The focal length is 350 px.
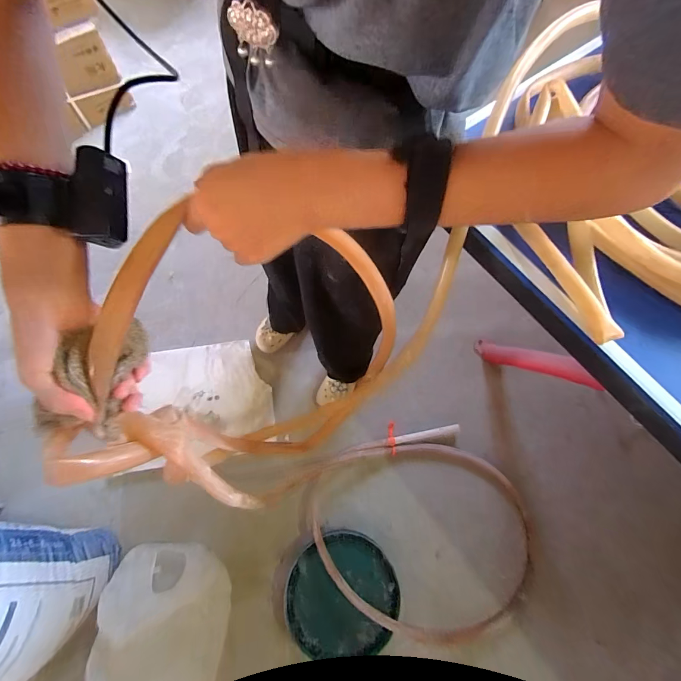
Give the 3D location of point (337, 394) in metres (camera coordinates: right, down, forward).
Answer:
(-0.008, 0.170, 1.096)

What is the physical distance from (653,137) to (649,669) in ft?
3.924

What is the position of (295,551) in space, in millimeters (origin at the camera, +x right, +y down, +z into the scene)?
(-130, 612, 1017)

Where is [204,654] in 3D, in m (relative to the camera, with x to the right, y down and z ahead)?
(-0.323, 0.745, 0.832)

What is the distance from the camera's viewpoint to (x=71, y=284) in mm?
277

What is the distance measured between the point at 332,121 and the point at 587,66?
53.1cm

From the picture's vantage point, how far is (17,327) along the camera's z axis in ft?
0.860

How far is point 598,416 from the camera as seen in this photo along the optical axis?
1.134 m

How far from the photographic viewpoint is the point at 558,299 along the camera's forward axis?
456 mm

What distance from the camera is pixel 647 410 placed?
43.9 cm

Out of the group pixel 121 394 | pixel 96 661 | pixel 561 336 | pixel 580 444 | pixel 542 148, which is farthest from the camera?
pixel 580 444

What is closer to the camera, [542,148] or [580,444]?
[542,148]

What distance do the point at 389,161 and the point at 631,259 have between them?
0.436 m

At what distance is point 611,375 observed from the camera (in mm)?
454

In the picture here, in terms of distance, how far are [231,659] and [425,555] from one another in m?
0.556

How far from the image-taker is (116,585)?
2.972ft

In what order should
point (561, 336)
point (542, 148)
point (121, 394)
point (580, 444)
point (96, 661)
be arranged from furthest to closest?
point (580, 444), point (96, 661), point (561, 336), point (121, 394), point (542, 148)

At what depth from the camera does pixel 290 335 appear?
1.198 m

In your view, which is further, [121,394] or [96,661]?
[96,661]

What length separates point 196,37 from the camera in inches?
68.53

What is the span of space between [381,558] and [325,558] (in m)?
0.152

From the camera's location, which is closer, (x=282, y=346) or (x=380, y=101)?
(x=380, y=101)

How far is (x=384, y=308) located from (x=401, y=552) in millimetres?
850
